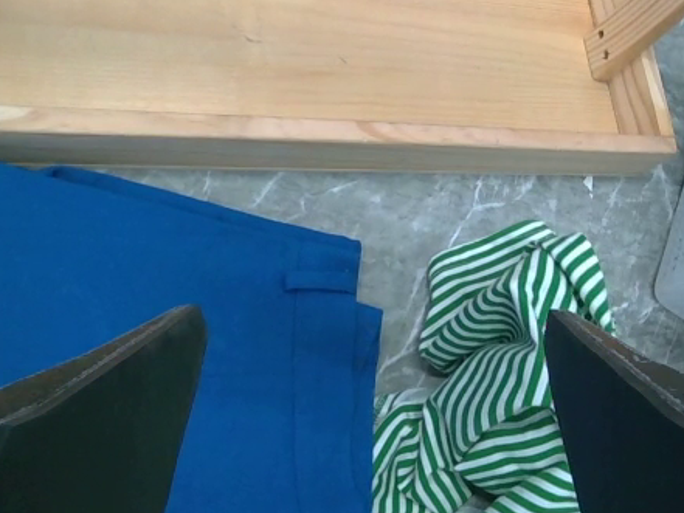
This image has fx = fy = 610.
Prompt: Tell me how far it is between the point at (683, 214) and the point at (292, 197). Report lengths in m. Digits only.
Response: 0.344

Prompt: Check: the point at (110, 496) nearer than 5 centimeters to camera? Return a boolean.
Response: false

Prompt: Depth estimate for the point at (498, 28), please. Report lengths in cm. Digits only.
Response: 53.3

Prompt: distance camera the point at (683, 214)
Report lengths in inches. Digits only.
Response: 20.1

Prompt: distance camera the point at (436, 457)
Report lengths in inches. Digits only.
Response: 15.2

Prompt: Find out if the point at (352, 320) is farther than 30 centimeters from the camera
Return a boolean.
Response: true

